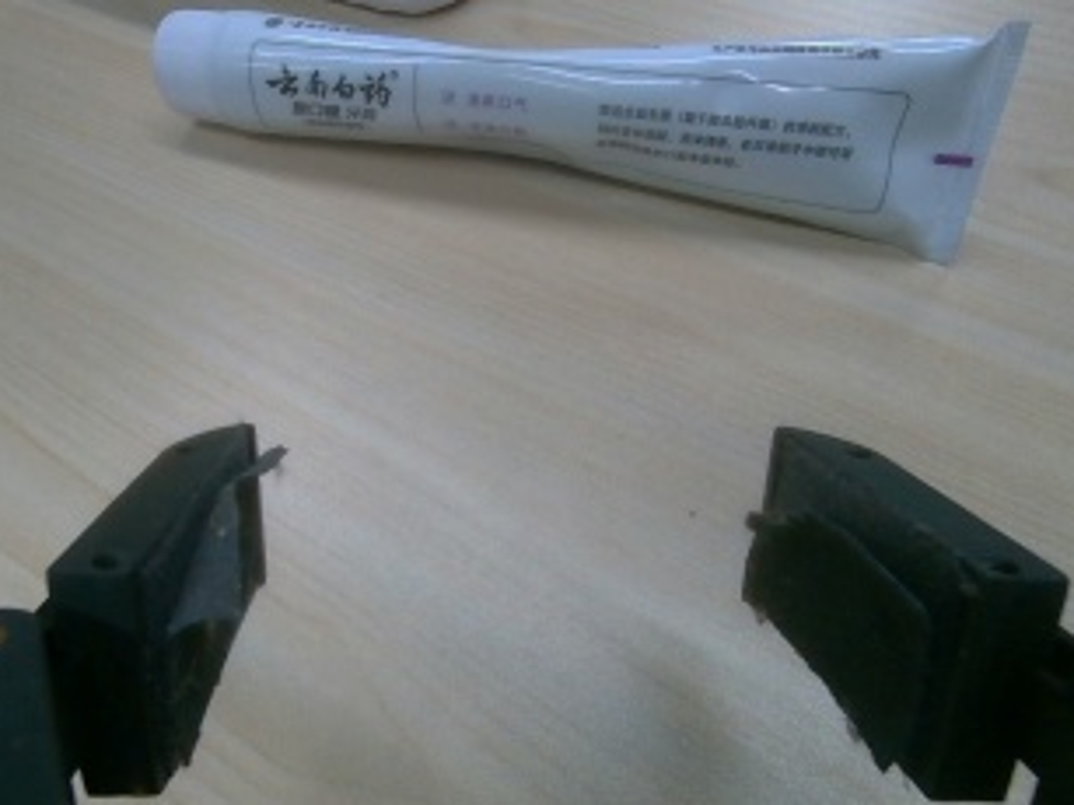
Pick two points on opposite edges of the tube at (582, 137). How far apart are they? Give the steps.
Real size ≈ 16.9 cm
Edge pixels: (266, 133), (990, 143)
Apparent size = sqrt((990 - 266)^2 + (143 - 133)^2) = 724 px
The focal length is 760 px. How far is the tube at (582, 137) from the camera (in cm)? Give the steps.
Distance from the camera = focal length * real size / apparent size = 760 * 16.9 / 724 = 17.7 cm
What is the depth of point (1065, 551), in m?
0.13
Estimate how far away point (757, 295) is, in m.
0.17
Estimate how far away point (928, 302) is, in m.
0.16
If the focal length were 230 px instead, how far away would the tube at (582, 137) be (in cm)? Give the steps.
Distance from the camera = focal length * real size / apparent size = 230 * 16.9 / 724 = 5.4 cm
